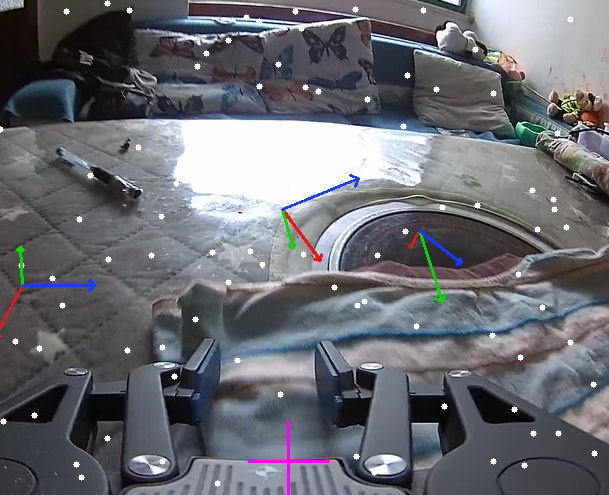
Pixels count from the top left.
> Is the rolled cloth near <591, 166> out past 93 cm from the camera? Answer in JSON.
{"estimate": false}
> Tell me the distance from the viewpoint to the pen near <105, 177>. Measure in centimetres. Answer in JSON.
{"estimate_cm": 31.5}
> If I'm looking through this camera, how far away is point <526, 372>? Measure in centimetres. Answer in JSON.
{"estimate_cm": 20.8}
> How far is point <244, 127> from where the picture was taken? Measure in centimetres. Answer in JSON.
{"estimate_cm": 48.1}
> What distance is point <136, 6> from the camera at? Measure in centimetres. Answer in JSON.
{"estimate_cm": 158.4}
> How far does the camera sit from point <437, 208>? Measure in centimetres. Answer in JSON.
{"estimate_cm": 37.7}
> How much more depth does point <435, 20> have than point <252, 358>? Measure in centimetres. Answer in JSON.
{"estimate_cm": 240.8}
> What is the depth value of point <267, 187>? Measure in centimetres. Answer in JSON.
{"estimate_cm": 35.5}
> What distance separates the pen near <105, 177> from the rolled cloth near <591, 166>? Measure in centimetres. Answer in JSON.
{"estimate_cm": 67.8}
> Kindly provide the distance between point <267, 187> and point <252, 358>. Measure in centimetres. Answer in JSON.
{"estimate_cm": 20.9}
